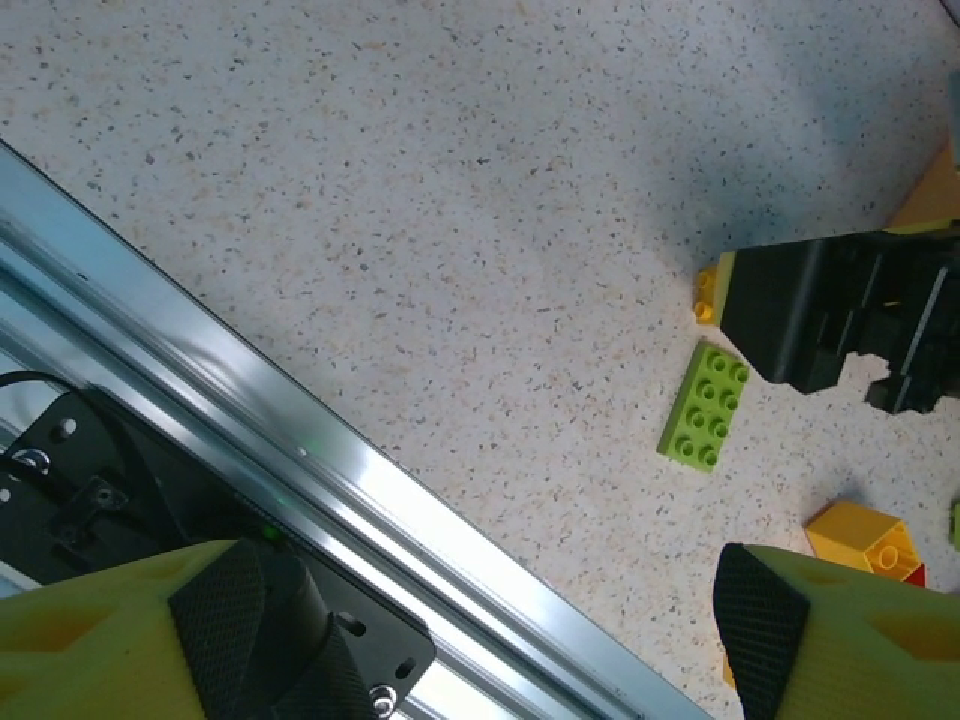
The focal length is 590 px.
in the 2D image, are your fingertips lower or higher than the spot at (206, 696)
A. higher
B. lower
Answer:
A
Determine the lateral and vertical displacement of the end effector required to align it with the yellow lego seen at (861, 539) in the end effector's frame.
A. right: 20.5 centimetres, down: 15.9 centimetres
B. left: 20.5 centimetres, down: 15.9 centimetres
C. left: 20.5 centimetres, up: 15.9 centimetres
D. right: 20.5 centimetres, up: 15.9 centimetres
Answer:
A
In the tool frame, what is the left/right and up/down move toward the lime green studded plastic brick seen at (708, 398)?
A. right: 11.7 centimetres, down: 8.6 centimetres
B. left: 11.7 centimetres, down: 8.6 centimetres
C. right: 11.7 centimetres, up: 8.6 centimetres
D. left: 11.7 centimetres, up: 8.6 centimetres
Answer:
A
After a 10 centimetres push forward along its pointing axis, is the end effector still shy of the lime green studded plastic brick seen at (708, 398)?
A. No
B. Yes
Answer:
B
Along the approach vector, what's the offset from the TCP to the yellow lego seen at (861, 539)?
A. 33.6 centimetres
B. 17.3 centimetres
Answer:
B
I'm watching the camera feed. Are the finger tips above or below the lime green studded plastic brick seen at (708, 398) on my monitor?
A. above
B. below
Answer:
B
